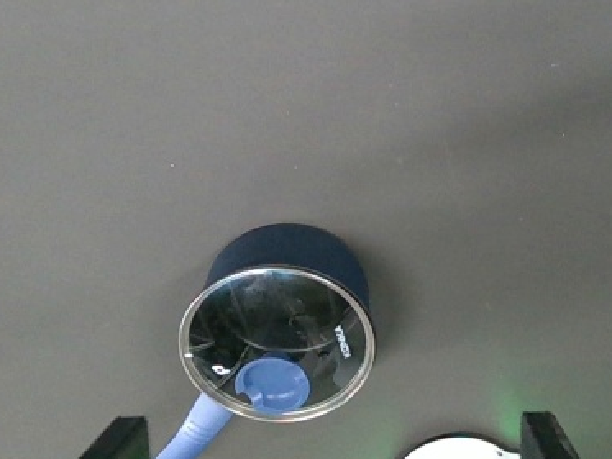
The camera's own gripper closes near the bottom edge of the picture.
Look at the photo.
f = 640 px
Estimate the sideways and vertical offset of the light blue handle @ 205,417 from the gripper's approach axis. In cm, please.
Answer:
13.6 centimetres to the left / 14.2 centimetres down.
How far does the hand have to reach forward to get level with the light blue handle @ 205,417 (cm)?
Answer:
Around 36.3 centimetres.
